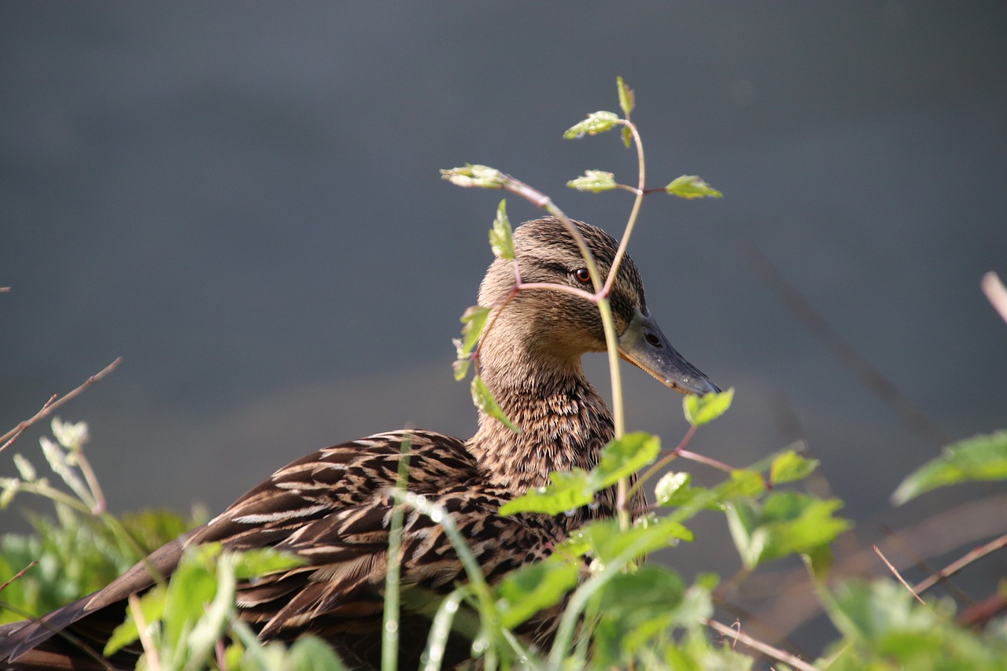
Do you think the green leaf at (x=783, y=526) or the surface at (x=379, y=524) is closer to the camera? The green leaf at (x=783, y=526) sits closer.
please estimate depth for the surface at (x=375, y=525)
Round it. It's about 79cm away.
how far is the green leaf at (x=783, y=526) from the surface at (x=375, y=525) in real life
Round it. 31cm or so.
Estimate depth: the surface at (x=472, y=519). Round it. The depth is 80cm.
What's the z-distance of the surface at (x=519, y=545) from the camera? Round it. Close to 80cm.
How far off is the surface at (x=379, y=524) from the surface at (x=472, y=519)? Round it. Somewhere around 6cm.
